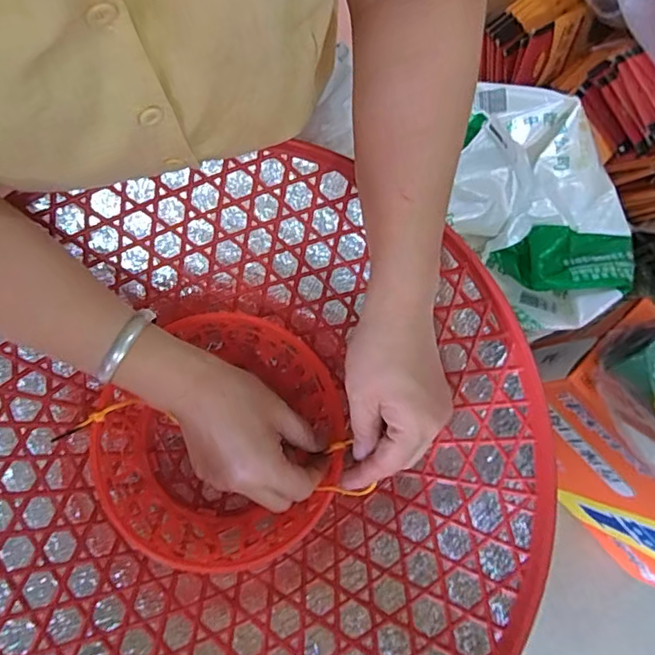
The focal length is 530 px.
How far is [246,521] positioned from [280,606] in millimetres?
68

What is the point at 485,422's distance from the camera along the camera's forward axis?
1.249 feet

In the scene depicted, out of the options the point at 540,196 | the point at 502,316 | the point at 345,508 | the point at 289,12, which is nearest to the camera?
the point at 289,12

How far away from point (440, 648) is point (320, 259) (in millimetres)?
266

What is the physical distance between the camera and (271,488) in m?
0.364

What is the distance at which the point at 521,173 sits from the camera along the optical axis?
0.564 metres

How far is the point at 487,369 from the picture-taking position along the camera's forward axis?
383 millimetres

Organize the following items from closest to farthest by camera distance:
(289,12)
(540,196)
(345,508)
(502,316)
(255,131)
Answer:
(289,12), (255,131), (502,316), (345,508), (540,196)

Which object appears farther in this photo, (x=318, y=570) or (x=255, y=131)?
(x=318, y=570)

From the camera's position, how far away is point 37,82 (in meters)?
0.205

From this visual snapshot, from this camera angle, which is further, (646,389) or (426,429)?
(646,389)

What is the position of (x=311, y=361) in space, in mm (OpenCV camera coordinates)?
(-14, 26, 418)

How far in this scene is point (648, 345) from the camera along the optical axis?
25.08 inches

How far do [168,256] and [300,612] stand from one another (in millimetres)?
271

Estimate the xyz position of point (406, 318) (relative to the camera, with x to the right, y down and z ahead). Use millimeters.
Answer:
(47, -6, 333)

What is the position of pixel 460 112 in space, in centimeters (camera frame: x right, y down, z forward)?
(8.1, -13.2, 32.5)

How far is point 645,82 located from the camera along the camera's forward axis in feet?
2.156

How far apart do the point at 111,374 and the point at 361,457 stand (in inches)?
6.94

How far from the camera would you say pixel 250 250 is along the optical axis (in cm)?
41.5

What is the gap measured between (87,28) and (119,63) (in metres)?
0.022

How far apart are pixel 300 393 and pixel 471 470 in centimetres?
14.4

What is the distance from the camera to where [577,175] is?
0.596 m

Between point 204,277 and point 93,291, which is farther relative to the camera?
point 204,277
